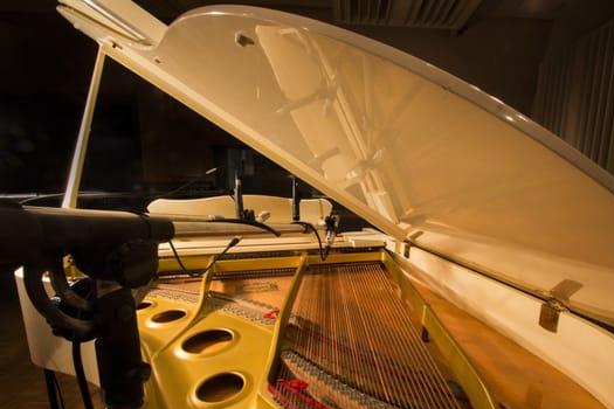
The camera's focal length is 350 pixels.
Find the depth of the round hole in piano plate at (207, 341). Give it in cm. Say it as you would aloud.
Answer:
Sixty-five centimetres.
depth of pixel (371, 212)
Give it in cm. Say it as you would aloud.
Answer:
Seventy-three centimetres.
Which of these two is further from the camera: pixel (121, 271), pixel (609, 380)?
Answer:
Pixel (609, 380).
